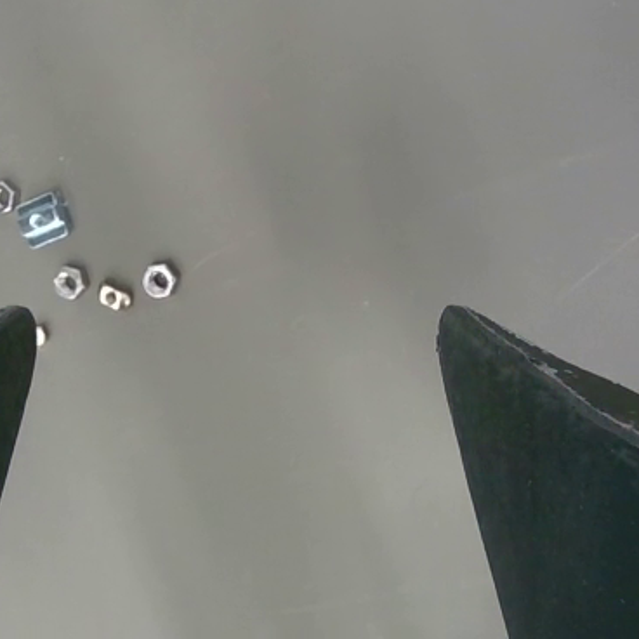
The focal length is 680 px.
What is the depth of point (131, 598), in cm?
30.0
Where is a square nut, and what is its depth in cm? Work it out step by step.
Location: (44, 219)
Edge pixels: (33, 197), (54, 239)
Apparent span = √((54 − 33)² + (239 − 197)²) = 47 px
True span ≈ 2.0 cm
Depth = focal length × true span ÷ apparent span = 680 × 2.0 ÷ 47 = 28.9 cm
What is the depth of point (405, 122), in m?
0.247
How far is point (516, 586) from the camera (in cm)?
10.8
